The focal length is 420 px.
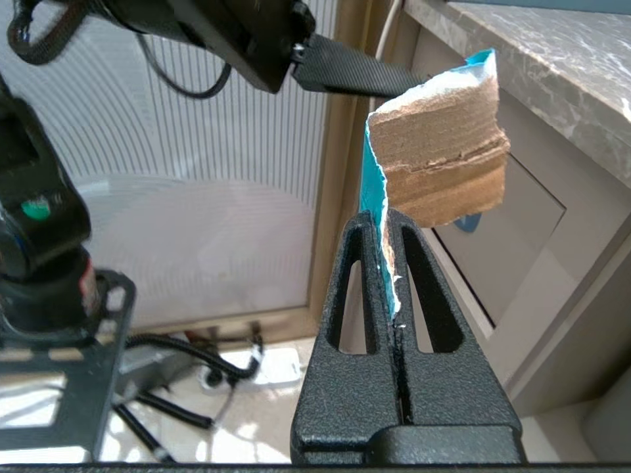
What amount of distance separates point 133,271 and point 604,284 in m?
0.845

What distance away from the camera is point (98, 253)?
857mm

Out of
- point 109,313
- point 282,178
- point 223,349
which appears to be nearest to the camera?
point 109,313

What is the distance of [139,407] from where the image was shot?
1001mm

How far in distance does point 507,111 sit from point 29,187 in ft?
1.516

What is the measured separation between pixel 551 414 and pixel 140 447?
2.739 ft

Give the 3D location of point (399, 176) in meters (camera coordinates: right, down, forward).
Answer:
(0.028, -0.020, 0.138)

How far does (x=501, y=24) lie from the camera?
1.355 ft

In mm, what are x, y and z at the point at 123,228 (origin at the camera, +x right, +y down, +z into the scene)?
(-366, -15, 834)

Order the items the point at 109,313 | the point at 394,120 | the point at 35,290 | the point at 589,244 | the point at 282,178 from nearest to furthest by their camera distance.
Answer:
1. the point at 394,120
2. the point at 589,244
3. the point at 35,290
4. the point at 109,313
5. the point at 282,178

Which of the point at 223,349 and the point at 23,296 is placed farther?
the point at 223,349

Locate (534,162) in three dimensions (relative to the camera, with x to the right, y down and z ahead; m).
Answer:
(0.217, -0.073, 0.402)

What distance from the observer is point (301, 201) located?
892 mm

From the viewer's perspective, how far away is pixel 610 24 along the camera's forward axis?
1.565 feet

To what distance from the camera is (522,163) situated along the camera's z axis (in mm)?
418

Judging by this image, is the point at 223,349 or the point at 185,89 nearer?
the point at 185,89

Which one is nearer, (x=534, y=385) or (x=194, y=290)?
(x=534, y=385)

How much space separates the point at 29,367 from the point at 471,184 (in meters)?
0.504

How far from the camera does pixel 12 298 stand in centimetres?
44.5

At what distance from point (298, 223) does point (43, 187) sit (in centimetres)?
57.9

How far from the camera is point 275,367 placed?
3.572 feet

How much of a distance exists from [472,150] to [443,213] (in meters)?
0.026

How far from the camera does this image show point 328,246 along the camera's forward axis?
933 mm
